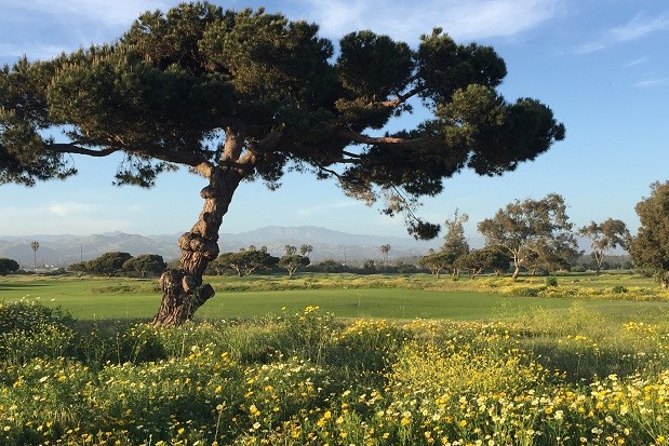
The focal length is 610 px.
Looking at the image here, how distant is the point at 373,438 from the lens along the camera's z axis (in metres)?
5.27

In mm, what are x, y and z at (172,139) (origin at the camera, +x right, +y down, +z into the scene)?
(-4049, -2075, 15187)

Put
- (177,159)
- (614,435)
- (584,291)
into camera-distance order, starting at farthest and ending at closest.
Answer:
(584,291)
(177,159)
(614,435)

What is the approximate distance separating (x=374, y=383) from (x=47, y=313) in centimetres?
888

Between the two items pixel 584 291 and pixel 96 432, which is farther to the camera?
pixel 584 291

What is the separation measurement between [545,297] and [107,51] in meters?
29.9

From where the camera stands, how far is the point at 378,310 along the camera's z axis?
24.8 m

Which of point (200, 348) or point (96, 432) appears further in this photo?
point (200, 348)

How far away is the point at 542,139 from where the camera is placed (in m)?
15.8

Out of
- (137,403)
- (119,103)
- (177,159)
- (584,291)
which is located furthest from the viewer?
(584,291)

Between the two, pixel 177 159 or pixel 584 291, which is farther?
pixel 584 291

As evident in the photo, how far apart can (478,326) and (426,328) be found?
122cm

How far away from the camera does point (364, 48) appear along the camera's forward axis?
15.4m

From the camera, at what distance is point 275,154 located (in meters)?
18.1

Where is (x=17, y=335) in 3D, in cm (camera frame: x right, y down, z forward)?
(-598, 212, 1130)

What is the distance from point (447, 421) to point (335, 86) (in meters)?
11.8

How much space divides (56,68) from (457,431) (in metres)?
13.3

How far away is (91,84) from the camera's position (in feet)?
40.9

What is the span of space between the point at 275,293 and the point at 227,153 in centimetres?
2296

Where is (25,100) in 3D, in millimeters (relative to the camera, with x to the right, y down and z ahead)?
(-8008, -3163, 15665)

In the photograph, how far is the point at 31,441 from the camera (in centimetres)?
619

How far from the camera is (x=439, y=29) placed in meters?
16.1

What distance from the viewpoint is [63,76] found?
42.0 feet
